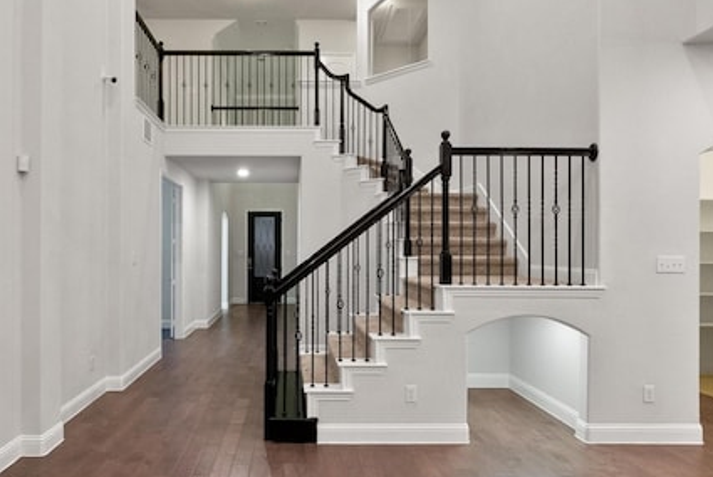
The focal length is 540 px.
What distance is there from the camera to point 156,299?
248 inches

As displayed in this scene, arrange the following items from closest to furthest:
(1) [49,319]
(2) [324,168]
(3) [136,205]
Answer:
1. (1) [49,319]
2. (3) [136,205]
3. (2) [324,168]

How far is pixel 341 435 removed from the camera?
12.9ft

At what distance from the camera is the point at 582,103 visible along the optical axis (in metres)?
4.46

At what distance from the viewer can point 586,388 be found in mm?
4301

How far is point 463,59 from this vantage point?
7206mm

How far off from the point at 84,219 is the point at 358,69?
5583 millimetres

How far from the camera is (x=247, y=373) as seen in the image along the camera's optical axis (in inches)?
238

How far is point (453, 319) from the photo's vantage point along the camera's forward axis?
4.08m

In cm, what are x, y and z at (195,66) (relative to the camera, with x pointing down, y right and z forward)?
(-328, -308, 1002)

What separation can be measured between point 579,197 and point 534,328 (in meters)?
1.48

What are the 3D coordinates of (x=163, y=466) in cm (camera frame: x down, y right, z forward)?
(146, -124, 337)

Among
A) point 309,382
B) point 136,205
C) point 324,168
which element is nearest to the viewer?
point 309,382

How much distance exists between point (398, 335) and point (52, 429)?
2.53 meters

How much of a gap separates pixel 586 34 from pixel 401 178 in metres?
2.35

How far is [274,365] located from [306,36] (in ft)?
25.8

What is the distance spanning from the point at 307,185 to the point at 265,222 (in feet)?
22.3

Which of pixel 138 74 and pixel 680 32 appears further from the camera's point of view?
pixel 138 74

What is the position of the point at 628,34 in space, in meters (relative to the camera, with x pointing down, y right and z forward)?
(-1.51, 1.98, 4.27)

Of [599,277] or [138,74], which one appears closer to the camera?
[599,277]

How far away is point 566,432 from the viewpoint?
4493mm

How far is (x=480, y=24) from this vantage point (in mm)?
6639
